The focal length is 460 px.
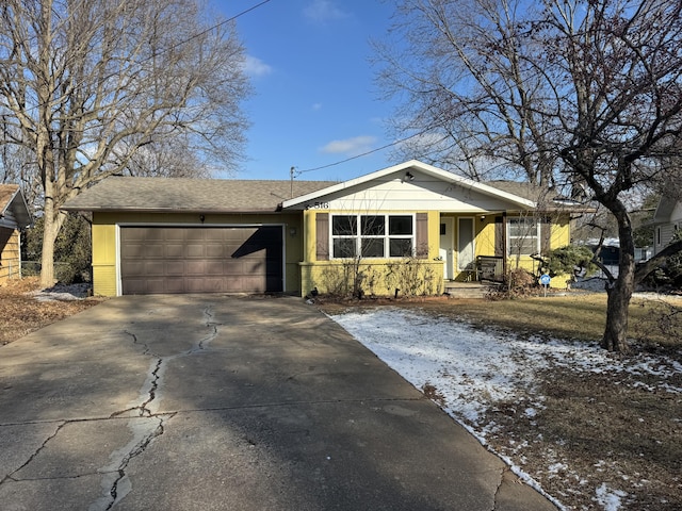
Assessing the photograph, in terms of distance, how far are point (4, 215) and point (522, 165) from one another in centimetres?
1774

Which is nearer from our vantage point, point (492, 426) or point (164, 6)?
point (492, 426)

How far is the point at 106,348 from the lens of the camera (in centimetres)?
720

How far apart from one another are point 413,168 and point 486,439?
10524mm

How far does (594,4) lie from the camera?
509 cm

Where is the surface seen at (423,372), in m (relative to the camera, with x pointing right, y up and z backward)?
(1.05, -1.48, -5.88)

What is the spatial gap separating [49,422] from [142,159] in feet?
106

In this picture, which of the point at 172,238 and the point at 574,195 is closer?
the point at 574,195

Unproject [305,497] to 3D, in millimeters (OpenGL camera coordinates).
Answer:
(-228, -1549, -2953)

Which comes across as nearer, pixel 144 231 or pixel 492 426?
pixel 492 426

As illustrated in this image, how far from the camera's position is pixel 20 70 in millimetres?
16672

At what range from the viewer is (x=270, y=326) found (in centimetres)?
910

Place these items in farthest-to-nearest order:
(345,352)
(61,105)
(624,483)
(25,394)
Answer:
(61,105) → (345,352) → (25,394) → (624,483)

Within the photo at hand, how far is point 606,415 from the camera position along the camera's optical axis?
14.0 feet

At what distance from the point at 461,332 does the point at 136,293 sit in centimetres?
1067

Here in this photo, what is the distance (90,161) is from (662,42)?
2164 centimetres

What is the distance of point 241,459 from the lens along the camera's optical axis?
11.4ft

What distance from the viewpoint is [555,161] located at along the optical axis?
6.36 m

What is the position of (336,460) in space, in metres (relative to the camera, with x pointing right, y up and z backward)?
(-0.04, -1.54, -3.47)

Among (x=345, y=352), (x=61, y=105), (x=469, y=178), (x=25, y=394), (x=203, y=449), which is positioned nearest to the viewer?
(x=203, y=449)

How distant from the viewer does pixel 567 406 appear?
4.53m

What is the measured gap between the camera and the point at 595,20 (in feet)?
17.1

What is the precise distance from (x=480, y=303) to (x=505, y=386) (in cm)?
711
